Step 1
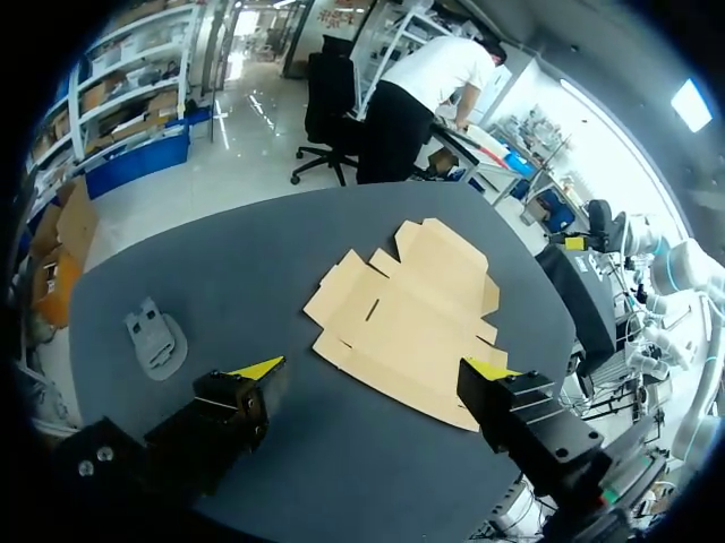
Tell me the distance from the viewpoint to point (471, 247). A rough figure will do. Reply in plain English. The depth of point (471, 247) is 531 mm.
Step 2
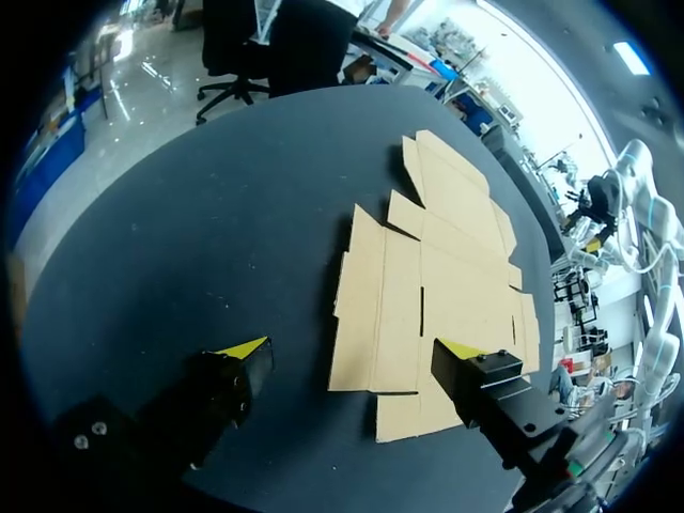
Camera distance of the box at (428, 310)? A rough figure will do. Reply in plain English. From the lens, the box at (428, 310) is about 193 mm away.
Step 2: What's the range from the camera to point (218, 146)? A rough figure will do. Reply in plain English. Judging by eye, point (218, 146) is 156 mm from the camera.
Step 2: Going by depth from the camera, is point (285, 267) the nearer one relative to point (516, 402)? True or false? False
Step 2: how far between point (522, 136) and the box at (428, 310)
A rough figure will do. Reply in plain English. Point (522, 136) and the box at (428, 310) sit about 4306 mm from each other.
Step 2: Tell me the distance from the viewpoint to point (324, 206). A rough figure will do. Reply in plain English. The z-distance from the camera to point (324, 206) is 183 mm.
